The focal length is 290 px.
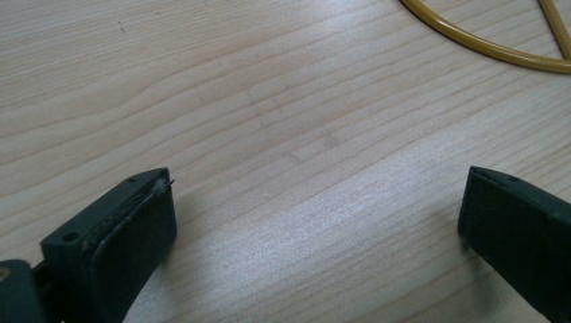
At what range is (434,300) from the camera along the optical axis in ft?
0.314

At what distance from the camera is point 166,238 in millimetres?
97

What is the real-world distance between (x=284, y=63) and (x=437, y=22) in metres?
0.084

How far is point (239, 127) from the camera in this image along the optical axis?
0.131m

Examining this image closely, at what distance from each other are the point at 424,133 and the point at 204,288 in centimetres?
10.9

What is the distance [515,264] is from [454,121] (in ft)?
0.225

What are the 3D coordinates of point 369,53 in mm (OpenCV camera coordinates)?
(43, -56, 150)

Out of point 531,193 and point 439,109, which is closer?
point 531,193

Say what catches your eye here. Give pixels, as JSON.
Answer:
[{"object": "wire stand", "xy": [484, 46]}]

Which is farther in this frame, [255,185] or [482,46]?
[482,46]

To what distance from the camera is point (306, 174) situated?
120 millimetres

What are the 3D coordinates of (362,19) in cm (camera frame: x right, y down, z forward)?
(4.2, -7.8, 16.0)

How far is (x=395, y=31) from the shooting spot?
0.512 feet

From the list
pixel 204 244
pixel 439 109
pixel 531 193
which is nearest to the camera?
pixel 531 193

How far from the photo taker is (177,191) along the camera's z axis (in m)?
0.116

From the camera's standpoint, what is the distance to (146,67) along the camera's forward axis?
0.476 ft

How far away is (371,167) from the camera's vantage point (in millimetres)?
122

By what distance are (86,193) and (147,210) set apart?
0.190 feet
